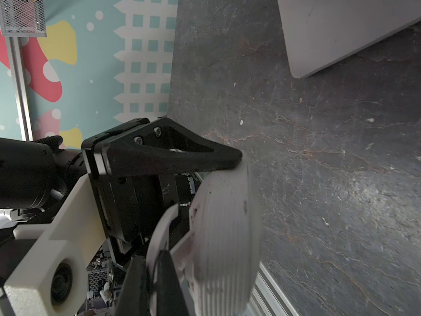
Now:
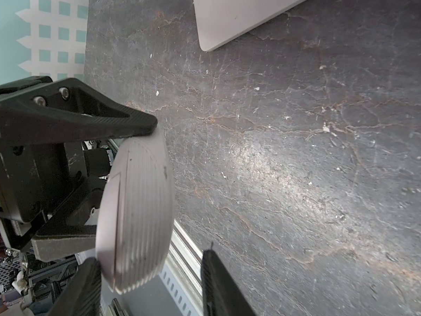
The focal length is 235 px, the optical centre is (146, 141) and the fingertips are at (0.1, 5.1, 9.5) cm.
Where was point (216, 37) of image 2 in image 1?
[311, 62]
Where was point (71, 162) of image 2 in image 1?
[165, 192]
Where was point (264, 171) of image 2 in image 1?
[386, 225]
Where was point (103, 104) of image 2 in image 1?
[190, 140]
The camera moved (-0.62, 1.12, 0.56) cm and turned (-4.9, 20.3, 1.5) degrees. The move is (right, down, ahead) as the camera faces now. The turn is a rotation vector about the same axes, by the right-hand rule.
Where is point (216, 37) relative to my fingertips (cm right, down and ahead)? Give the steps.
In image 1: (311, 62)
Lens distortion: small, but non-square pixels can throw off triangulation
Depth by eye ≈ 26.7 cm
Right of the camera ≈ 7.9 cm
Down from the camera ≈ -11.1 cm
Offset = (right, down, depth) - fingertips = (7.9, -11.1, 26.7) - (0.1, 5.1, 9.5) = (7.8, -16.2, 17.2) cm
Between the fingers? no
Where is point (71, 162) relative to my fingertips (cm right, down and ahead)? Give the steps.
In image 1: (165, 192)
Lens distortion: small, but non-square pixels can throw off triangulation
Depth by eye ≈ 17.9 cm
Right of the camera = (x - centre x) * depth / focal length = (71 - 146) * 17.9 / 235 = -5.7 cm
Down from the camera = (y - centre y) * depth / focal length = (162 - 141) * 17.9 / 235 = 1.6 cm
Offset = (right, down, depth) - fingertips = (-5.7, 1.6, 17.9) - (0.1, 5.1, 9.5) = (-5.8, -3.5, 8.4) cm
Between the fingers? no
